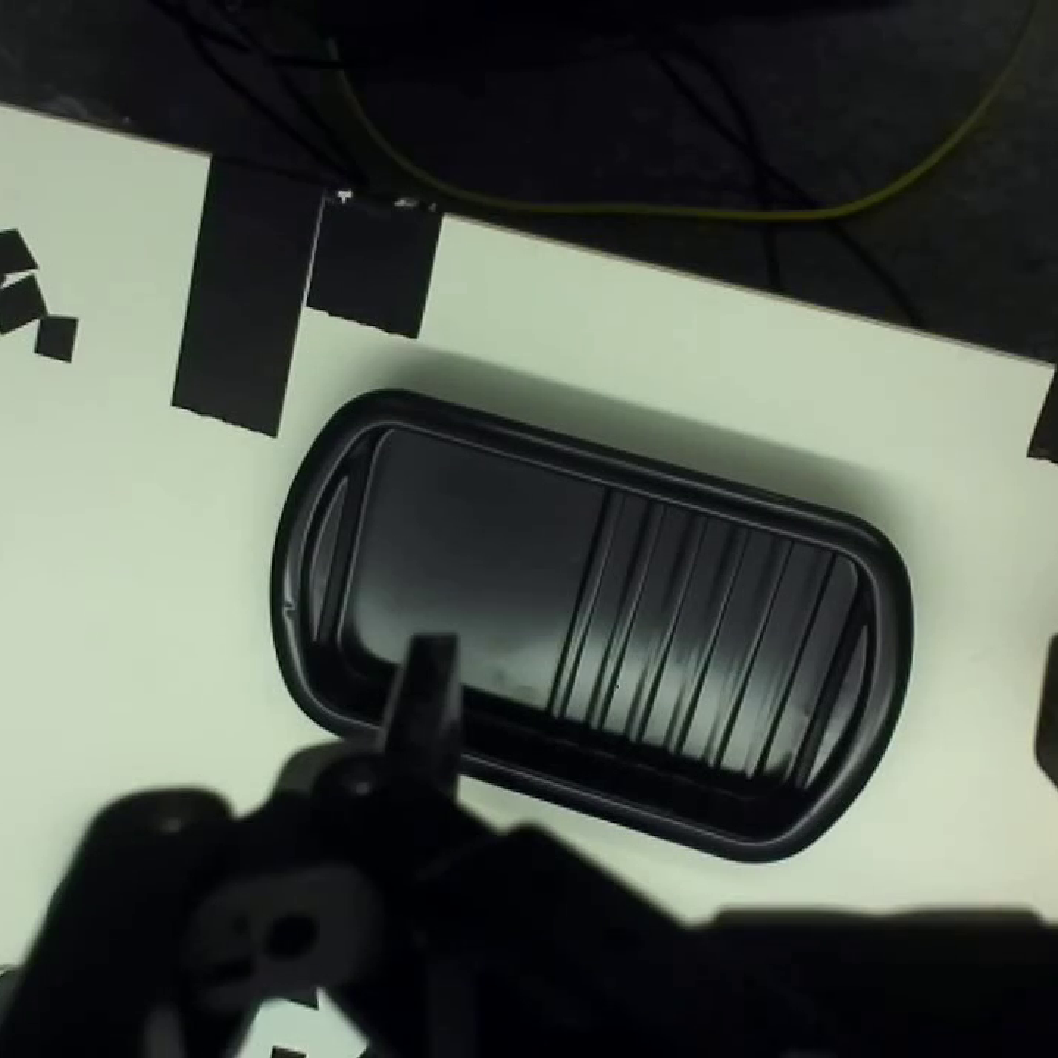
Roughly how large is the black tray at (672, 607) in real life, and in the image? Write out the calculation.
Physical size ≈ 25.6 cm
Edge pixels: (276, 542), (896, 716)
Size in pixels = √((896 − 276)² + (716 − 542)²) = 644 px
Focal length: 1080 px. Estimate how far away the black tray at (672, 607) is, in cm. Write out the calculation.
Distance = focal length × physical size / size in pixels = 1080 × 25.6 / 644 = 42.9 cm
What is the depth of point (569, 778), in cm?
45.2
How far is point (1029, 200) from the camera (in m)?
1.077
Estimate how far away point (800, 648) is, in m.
0.442
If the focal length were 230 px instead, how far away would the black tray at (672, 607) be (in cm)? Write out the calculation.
Distance = focal length × physical size / size in pixels = 230 × 25.6 / 644 = 9.1 cm
